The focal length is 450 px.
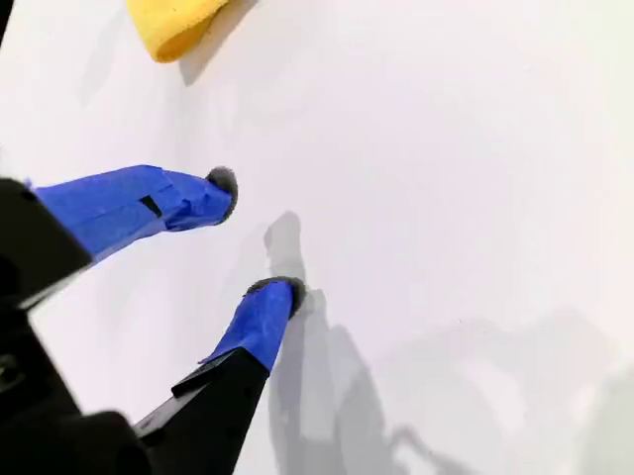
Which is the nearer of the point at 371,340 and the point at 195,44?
the point at 371,340

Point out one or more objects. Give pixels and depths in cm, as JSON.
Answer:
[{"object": "towel", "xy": [173, 24], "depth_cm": 18.9}]

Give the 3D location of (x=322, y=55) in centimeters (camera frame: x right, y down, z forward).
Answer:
(0.1, -6.5, 16.2)

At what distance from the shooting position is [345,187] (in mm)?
155

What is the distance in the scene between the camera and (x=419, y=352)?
5.45 inches

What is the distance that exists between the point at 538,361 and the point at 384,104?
0.089 meters

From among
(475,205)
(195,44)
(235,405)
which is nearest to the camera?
(235,405)

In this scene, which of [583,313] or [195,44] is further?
[195,44]

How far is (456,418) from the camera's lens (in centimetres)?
13.2

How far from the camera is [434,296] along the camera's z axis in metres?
0.136

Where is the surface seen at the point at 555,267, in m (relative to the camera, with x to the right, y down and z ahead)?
(0.061, 0.008, 0.118)

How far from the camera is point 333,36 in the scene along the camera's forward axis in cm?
15.9

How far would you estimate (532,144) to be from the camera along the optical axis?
0.121m

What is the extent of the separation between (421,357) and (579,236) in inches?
2.21

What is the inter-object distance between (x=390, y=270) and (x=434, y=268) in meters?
0.015

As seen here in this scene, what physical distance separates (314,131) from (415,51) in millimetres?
43

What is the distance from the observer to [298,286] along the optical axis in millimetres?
165

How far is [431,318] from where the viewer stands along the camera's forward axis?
136 mm
